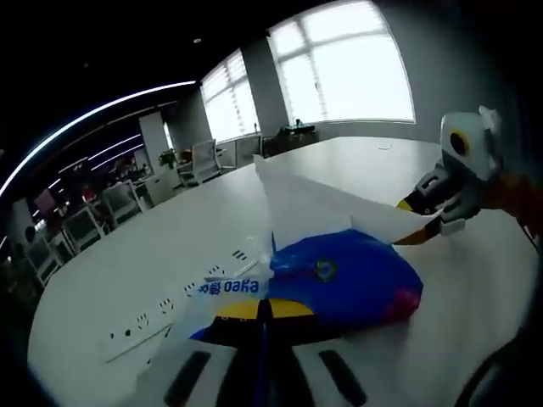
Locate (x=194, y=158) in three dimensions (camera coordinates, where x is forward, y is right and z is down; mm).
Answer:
(2150, -978, -756)

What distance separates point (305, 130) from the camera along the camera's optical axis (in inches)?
77.46

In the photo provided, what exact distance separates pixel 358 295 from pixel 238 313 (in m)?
0.077

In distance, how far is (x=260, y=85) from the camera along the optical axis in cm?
230.6

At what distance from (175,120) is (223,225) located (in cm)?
585.6

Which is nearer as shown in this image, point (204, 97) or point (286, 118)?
point (286, 118)

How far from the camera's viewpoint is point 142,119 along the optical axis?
3597mm

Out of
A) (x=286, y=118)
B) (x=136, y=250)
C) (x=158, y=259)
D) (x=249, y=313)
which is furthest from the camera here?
(x=286, y=118)

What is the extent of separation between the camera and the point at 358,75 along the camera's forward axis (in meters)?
1.367

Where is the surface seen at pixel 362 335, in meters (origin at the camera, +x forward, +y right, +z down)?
(0.111, 0.081, 0.103)

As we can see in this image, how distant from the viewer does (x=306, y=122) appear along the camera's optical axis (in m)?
2.223

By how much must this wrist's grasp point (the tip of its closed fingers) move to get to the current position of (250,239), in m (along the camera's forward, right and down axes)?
(0.162, -0.026, -0.011)

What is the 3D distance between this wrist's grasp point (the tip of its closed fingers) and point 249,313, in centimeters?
3.5

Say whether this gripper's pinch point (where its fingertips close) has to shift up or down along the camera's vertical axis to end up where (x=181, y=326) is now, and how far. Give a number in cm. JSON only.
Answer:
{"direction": "down", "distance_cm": 5.8}

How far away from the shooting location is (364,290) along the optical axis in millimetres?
99

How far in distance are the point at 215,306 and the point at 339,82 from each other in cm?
239.5

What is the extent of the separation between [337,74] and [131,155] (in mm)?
5413

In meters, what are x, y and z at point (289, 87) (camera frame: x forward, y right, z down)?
(2.110, 0.314, -1.857)

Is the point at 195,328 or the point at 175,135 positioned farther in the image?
the point at 175,135

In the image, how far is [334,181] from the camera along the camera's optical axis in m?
0.444

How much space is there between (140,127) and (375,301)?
230.16 inches

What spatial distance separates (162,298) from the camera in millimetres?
194

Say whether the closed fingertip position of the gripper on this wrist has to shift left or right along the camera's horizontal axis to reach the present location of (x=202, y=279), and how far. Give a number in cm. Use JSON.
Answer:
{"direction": "left", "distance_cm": 8.7}

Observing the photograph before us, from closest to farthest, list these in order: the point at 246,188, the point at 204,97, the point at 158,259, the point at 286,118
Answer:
the point at 158,259, the point at 246,188, the point at 286,118, the point at 204,97

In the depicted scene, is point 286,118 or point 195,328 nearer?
point 195,328

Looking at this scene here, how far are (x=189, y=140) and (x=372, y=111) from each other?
4628 millimetres

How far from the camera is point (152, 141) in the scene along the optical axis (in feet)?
13.203
